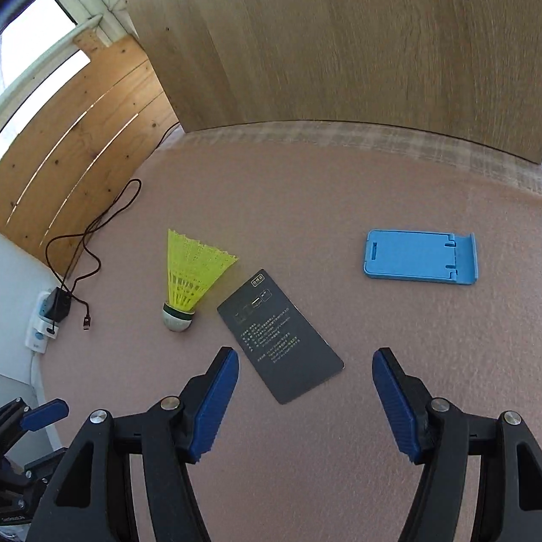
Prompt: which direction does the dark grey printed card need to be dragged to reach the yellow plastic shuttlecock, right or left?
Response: Left.

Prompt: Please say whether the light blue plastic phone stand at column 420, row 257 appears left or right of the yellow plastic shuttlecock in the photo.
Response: Right.

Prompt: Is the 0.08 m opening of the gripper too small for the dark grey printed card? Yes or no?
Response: No.

